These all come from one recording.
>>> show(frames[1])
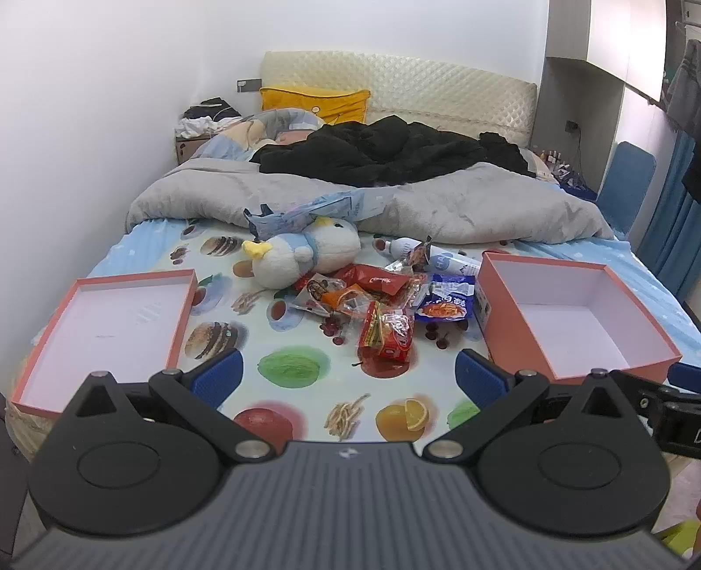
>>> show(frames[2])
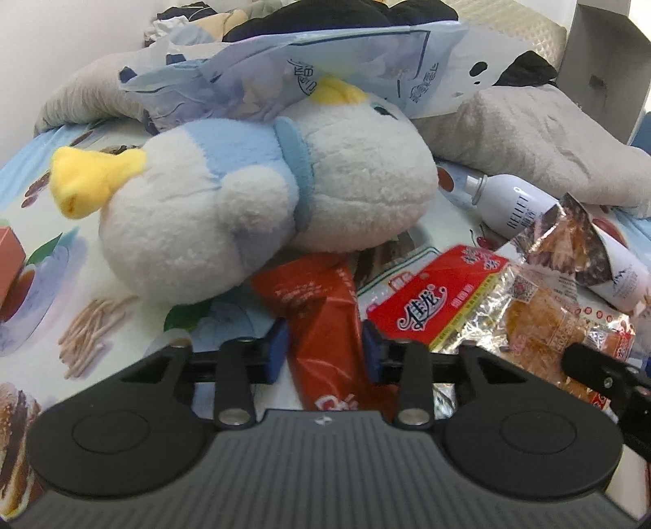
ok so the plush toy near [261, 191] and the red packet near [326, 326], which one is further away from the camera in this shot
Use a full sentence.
Ranking the plush toy near [261, 191] and the red packet near [326, 326] by depth, the farther comes out as the red packet.
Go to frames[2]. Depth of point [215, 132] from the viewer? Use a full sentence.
The camera is separated from point [215, 132] by 13.5 centimeters.
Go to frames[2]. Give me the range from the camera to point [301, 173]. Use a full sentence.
Point [301, 173] is at a depth of 14.8 centimeters.
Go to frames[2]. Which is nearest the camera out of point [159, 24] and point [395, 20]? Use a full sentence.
Checking point [159, 24] against point [395, 20], the one with less depth is point [395, 20].
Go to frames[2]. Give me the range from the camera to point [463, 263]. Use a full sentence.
Relative to the camera, point [463, 263] sits at a depth of 17.9 centimeters.
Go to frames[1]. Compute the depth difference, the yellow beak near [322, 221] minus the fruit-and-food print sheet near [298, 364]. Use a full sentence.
Behind the fruit-and-food print sheet near [298, 364], at a greater camera distance, sits the yellow beak near [322, 221], by 16.8 centimeters.
